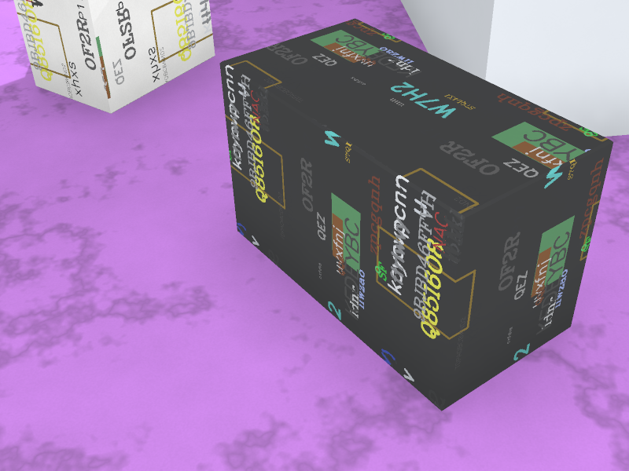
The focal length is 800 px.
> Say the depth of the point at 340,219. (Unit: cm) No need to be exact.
27 cm.
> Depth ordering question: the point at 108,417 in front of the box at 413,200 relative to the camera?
No.
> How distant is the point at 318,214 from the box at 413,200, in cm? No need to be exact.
6 cm.
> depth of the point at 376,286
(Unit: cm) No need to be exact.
26 cm.
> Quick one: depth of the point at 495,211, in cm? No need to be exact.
22 cm.
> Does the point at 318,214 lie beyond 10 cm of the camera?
Yes.
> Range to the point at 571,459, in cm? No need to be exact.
25 cm.
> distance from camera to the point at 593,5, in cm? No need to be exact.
35 cm.
